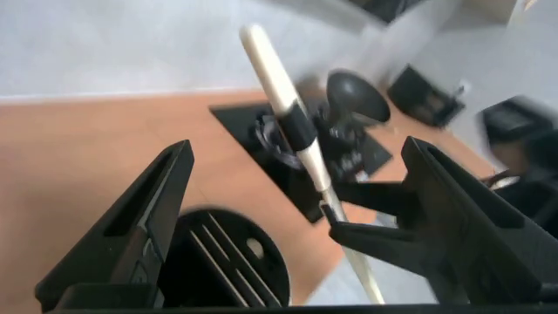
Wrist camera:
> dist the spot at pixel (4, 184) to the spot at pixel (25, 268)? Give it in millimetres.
approx 133 mm
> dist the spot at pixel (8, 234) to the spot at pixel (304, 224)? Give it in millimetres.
approx 449 mm
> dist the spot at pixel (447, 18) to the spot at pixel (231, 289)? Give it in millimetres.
approx 1893 mm
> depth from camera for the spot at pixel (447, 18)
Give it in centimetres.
157.7 cm.
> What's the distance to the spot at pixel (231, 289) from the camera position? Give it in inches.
Roughly 10.0 in from the viewpoint.
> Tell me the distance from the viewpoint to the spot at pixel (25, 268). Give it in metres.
0.345 m.
